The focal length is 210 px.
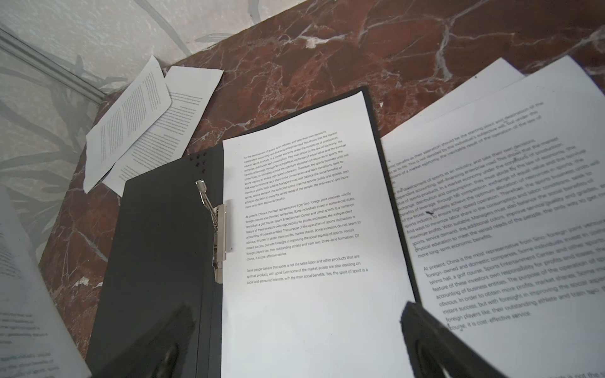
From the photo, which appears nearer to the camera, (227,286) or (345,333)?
(345,333)

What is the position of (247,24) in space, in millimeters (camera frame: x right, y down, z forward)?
(-101, -332, 455)

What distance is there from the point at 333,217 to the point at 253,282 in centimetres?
12.0

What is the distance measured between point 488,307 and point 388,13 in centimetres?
34.1

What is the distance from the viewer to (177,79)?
48.2 cm

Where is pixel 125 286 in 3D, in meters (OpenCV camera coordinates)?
(-0.276, 0.147, 0.348)

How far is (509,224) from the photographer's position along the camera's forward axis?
177 mm

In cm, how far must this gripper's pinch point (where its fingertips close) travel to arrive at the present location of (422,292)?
15.1

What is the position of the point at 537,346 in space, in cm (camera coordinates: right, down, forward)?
(17.3, 10.4, 15.2)

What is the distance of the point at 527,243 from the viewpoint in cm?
17.0

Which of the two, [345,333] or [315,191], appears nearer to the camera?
[345,333]

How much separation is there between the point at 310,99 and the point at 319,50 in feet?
0.277

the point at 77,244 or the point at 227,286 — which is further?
the point at 77,244

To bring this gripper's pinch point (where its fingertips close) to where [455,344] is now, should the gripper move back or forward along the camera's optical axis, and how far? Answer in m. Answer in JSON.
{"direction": "back", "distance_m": 0.027}

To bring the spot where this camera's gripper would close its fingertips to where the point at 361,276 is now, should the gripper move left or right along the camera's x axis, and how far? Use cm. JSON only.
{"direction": "right", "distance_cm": 6.7}

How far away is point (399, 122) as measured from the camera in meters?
0.243

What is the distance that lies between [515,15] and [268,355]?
425 millimetres

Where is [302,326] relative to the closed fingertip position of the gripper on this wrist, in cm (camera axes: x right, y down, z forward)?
(0.9, 8.1, 12.5)

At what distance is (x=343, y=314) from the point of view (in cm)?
20.7

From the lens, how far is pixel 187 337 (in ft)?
0.297

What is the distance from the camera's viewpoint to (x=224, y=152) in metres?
0.325

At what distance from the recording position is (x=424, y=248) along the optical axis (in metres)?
0.197

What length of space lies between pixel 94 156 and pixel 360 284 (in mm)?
684

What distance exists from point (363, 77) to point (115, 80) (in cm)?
72.8

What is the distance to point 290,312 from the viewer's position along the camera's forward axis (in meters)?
0.228

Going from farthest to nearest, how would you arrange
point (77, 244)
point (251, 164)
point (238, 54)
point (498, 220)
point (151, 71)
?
point (151, 71) → point (77, 244) → point (238, 54) → point (251, 164) → point (498, 220)

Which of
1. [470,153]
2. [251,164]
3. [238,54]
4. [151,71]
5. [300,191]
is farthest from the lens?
[151,71]
